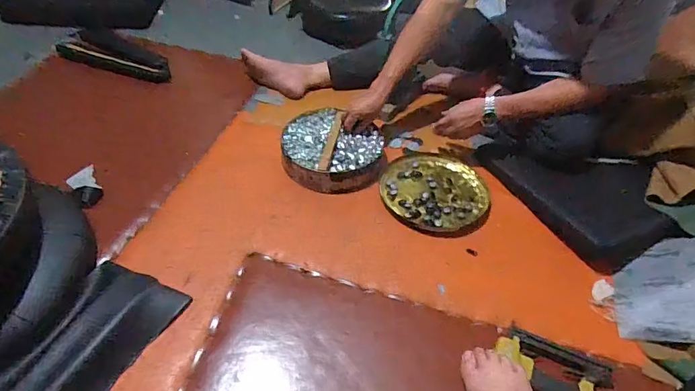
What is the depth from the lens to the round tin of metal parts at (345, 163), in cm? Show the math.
Edges: (280, 149), (384, 149)
Actual size parallel to the image plane ≈ 27.4 cm
Size in pixels = 384 − 280 = 104 px
Focal length ≈ 440 px
Depth = focal length × actual size / size in pixels = 440 × 27.4 / 104 = 115.9 cm
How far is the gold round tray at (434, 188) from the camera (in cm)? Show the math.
Edges: (379, 193), (489, 193)
Actual size parallel to the image plane ≈ 27.7 cm
Size in pixels = 489 − 379 = 110 px
Depth = focal length × actual size / size in pixels = 440 × 27.7 / 110 = 110.8 cm
